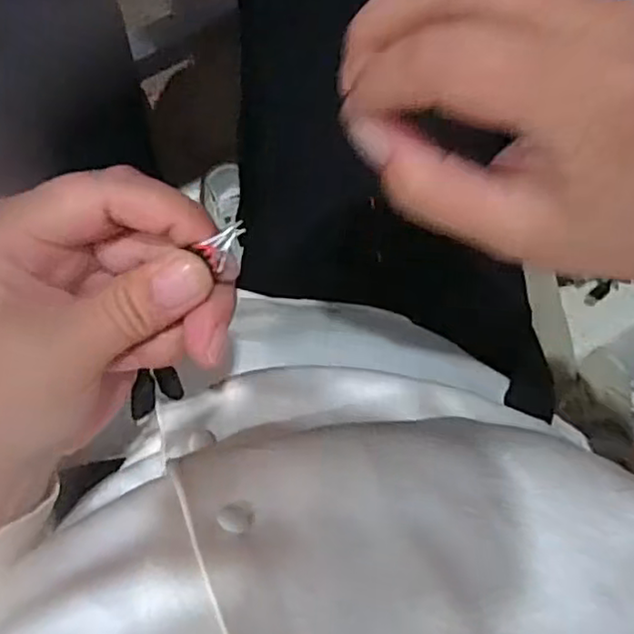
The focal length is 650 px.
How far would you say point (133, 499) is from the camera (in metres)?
0.243

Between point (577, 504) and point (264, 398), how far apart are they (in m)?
0.119

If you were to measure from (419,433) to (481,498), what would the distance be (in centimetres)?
3.0

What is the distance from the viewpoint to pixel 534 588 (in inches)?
8.55

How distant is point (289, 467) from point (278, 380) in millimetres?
55

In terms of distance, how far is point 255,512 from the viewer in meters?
0.221

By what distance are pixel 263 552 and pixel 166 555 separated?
31 millimetres

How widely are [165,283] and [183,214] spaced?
0.84 inches

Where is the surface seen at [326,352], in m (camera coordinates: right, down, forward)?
(0.001, 0.017, 0.354)

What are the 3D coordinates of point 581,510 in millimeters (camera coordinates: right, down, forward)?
(82, 60, 236)

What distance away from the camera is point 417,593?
21.1 cm

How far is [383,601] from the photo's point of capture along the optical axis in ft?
0.685

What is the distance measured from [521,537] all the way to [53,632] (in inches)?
5.86

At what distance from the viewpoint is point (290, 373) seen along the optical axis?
11.37 inches

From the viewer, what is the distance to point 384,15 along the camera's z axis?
17.3 centimetres

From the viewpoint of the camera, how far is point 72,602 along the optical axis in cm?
20.4

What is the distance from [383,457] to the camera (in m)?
0.241

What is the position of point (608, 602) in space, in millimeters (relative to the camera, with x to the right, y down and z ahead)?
(81, 81, 216)
